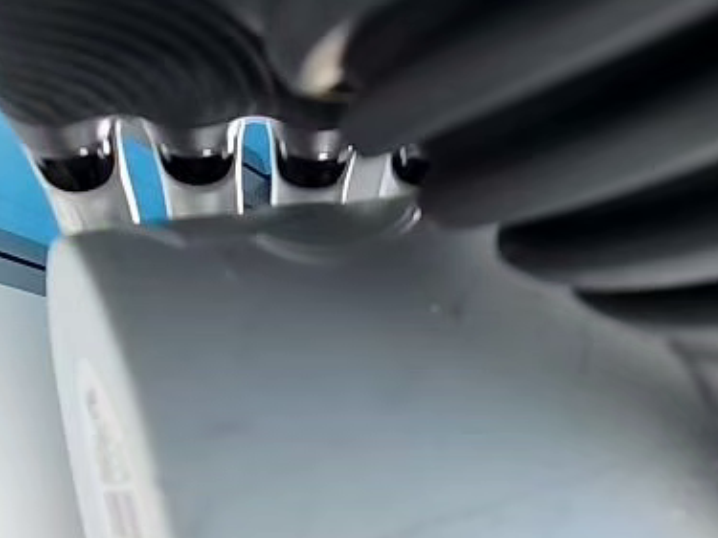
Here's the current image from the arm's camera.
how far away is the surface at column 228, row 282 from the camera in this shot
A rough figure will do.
7 cm
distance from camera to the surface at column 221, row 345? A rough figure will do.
7 cm
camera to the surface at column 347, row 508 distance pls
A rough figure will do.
7 cm
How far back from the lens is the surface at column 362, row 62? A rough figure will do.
6 cm
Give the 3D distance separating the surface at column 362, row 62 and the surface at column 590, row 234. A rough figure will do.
3 cm
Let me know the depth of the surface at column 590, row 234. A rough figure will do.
6 cm
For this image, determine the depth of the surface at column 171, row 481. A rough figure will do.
6 cm
